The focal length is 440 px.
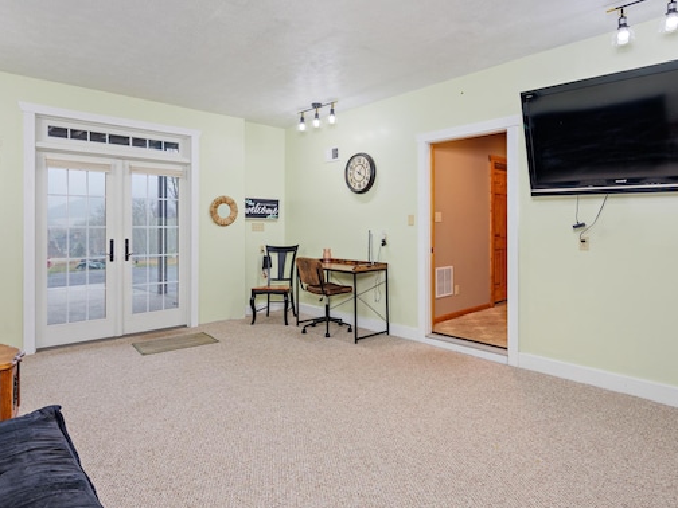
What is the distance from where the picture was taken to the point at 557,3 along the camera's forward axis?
2.82 metres

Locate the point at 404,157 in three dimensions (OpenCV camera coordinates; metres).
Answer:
(0.72, -1.05, 4.77)

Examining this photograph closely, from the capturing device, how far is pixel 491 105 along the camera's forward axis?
13.0ft

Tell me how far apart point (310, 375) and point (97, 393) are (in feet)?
5.19

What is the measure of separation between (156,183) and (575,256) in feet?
15.0

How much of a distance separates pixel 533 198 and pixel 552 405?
1.70 m

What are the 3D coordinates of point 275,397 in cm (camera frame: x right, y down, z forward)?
(-46, 104, 317)

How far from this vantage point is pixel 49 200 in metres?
4.63

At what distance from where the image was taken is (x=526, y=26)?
3133 mm

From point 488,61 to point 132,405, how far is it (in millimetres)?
3928

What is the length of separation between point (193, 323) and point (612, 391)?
14.8 ft

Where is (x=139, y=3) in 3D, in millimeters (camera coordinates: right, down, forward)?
(-1296, -1631, 2957)

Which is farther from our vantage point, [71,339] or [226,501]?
[71,339]

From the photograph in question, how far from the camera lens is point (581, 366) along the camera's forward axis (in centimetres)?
338

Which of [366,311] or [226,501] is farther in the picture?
[366,311]

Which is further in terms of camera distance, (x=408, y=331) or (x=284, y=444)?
(x=408, y=331)

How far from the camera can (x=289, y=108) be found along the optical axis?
5280 mm

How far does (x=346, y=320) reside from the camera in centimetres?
553

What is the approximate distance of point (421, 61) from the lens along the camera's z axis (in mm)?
3827

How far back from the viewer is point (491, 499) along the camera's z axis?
1921 millimetres

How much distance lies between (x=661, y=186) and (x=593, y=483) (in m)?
2.06

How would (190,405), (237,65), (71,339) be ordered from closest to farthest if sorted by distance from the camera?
1. (190,405)
2. (237,65)
3. (71,339)

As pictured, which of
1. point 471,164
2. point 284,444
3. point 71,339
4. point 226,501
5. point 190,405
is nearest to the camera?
point 226,501
